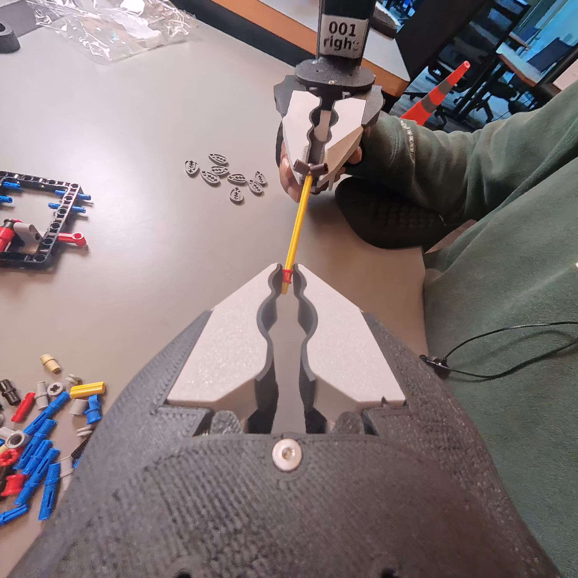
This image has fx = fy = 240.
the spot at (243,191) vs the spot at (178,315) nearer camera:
the spot at (178,315)
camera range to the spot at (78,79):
29.0 cm
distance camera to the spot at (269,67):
48.2 cm
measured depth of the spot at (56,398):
15.0 cm
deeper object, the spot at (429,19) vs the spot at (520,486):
the spot at (429,19)
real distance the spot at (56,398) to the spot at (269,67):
61.5 cm
